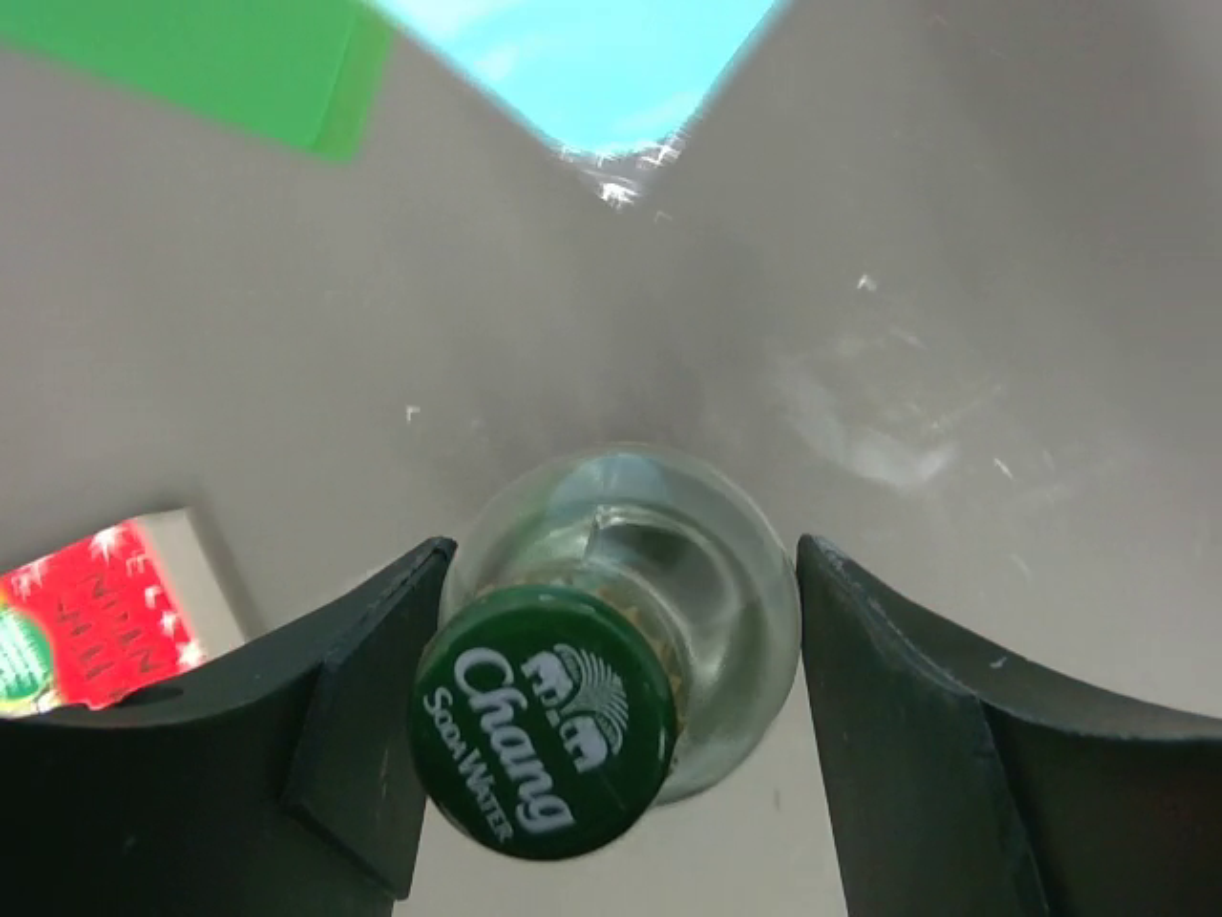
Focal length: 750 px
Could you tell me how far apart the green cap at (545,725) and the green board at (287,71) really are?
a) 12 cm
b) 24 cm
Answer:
b
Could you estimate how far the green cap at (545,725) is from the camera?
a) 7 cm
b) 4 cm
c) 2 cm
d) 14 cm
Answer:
a
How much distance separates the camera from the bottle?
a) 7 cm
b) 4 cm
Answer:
a
